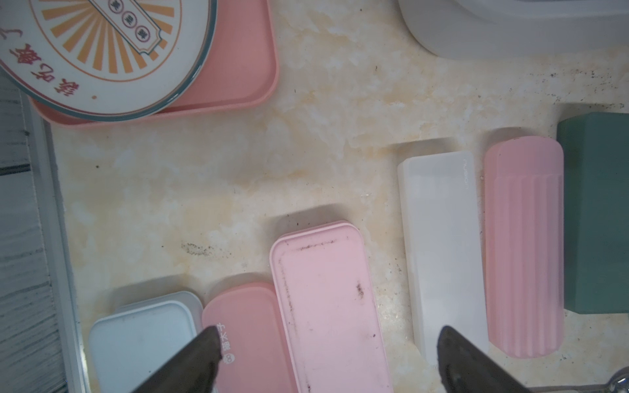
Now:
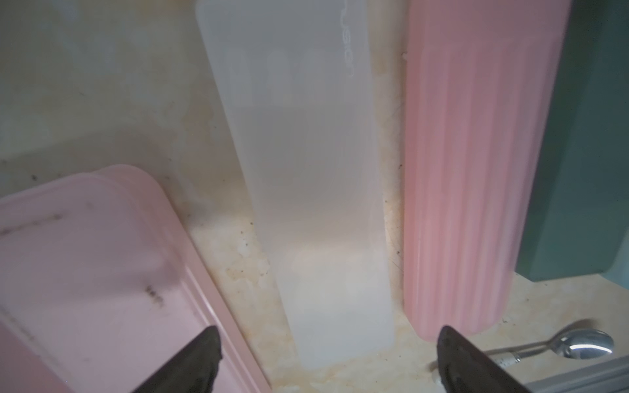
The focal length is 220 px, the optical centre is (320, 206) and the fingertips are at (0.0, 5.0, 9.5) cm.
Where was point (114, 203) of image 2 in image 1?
[355, 237]
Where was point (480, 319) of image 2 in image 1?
[545, 346]
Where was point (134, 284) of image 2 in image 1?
[352, 282]
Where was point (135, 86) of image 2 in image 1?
[356, 185]
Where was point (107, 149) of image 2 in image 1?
[335, 212]
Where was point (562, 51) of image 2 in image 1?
[564, 181]
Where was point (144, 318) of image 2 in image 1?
[350, 305]
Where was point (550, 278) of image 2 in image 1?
[592, 313]
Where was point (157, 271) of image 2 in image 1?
[364, 277]
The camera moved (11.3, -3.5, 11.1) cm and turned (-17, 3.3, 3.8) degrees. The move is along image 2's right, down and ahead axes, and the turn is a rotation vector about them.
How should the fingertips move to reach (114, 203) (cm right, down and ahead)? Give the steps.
Match in image 1: (355, 237)
Lens distortion: small
Without the rotation = (355, 237) rotated by (17, -3.3, -3.8) degrees = (342, 169)
Disparity in x = 342 − 114 = 228 px
Pixels from centre = 342 − 320 = 22 px
Depth = (focal length × move right − pixels from centre × move ahead) ÷ disparity = (220 × 11.3 − 22 × 11.1) ÷ 228 = (2486 − 244.2) ÷ 228 = 2241.8 ÷ 228 = 9.8 cm
Right of the camera = (x − centre x) × depth ÷ focal length = (114 − 320) × 9.8 ÷ 220 = -9.2 cm
Down from the camera = (y − centre y) × depth ÷ focal length = (203 − 206) × 9.8 ÷ 220 = -0.1 cm
Offset = (right, down, depth) − fingertips = (-9.2, -0.1, 9.8) − (0.0, 5.0, 9.5) = (-9.2, -5.1, 0.3) cm
If I closed now, would that point be between the fingertips? no
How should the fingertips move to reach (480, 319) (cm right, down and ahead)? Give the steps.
Match in image 1: (545, 346)
Lens distortion: small
Without the rotation = (545, 346) rotated by (17, -3.3, -3.8) degrees = (503, 251)
Disparity in y = 251 − 319 = -68 px
Pixels from centre = 251 − 206 = 45 px
Depth = (focal length × move down − pixels from centre × move ahead) ÷ disparity = (220 × (-3.5) − 45 × 11.1) ÷ (-68) = (-770 − 499.5) ÷ (-68) = -1269.5 ÷ (-68) = 18.7 cm
Right of the camera ≈ 13.5 cm
Down from the camera ≈ 9.0 cm
Offset = (right, down, depth) − fingertips = (13.5, 9.0, 18.7) − (0.0, 5.0, 9.5) = (13.5, 4.0, 9.2) cm
If I closed now, would that point be between the fingertips? no
